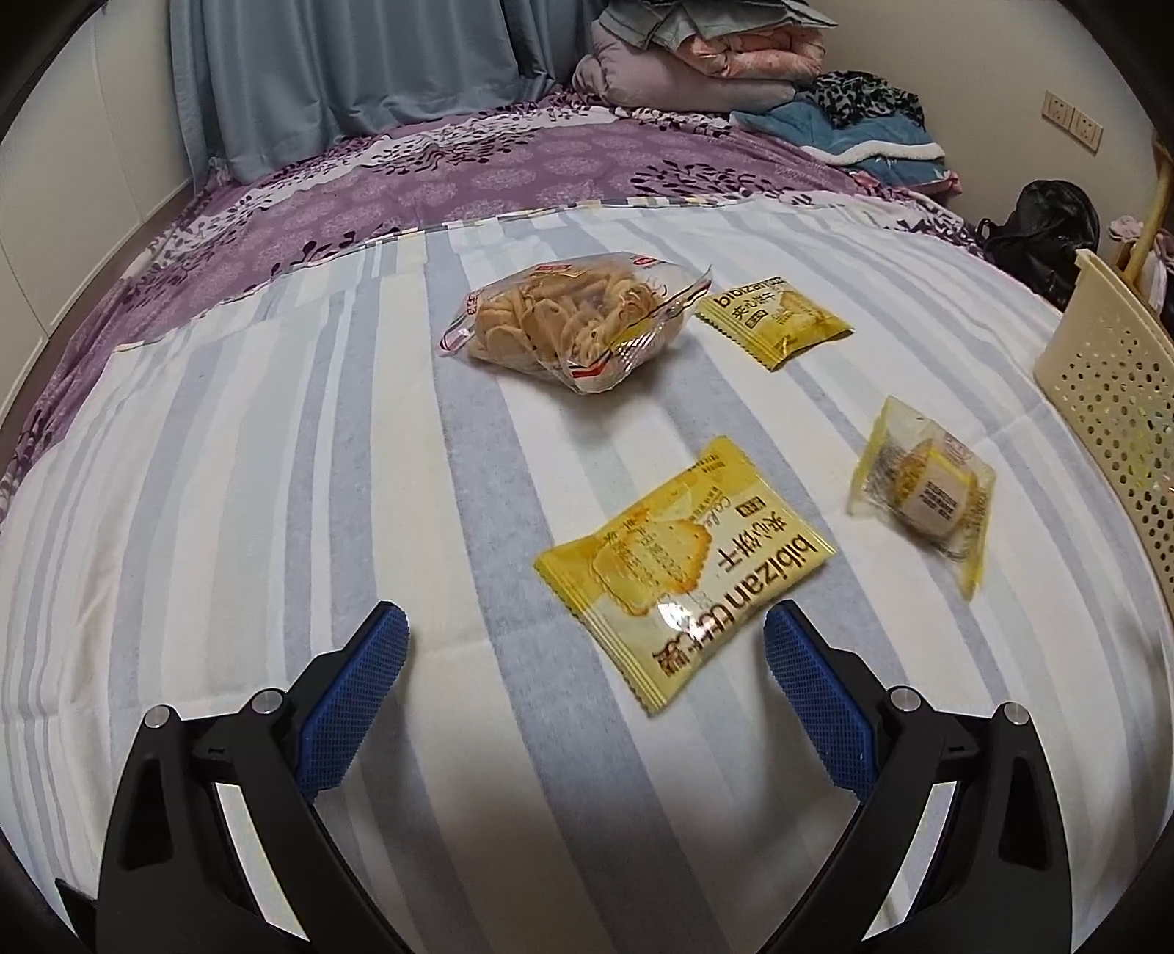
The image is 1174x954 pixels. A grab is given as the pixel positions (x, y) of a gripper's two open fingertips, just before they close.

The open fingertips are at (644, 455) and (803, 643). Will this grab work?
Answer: Yes

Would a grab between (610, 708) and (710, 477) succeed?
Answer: No

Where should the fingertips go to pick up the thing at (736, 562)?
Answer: [[626, 481], [776, 647]]

